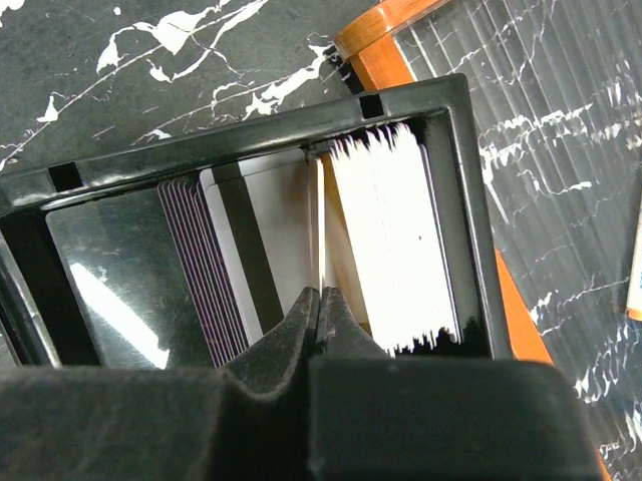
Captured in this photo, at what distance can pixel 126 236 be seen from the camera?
0.188 m

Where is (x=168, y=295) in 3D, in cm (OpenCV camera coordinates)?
(-6.8, 2.4, 19.7)

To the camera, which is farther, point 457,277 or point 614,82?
point 614,82

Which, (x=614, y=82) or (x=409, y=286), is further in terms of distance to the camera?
(x=614, y=82)

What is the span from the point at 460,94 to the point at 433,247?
0.058 m

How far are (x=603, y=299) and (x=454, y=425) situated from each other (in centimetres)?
28.5

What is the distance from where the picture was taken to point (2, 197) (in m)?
0.121

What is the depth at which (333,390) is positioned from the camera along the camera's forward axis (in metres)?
0.036

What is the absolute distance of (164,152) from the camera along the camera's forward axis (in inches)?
4.97

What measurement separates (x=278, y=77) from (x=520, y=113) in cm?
13.1

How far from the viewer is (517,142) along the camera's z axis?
0.763ft

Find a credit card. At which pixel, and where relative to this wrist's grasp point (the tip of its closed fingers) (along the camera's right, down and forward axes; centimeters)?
(319, 221), offset (-0.1, -2.6, 2.5)

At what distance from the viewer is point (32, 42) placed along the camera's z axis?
0.593 ft

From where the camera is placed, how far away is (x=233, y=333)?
192 mm

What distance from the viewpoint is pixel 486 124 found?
22.7 cm

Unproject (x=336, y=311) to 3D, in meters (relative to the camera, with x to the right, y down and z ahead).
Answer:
(0.004, 0.019, 0.116)

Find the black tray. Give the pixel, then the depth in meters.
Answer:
[220, 143], 0.130 meters

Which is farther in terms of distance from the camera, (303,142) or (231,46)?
(231,46)

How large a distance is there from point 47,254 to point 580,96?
0.273 m
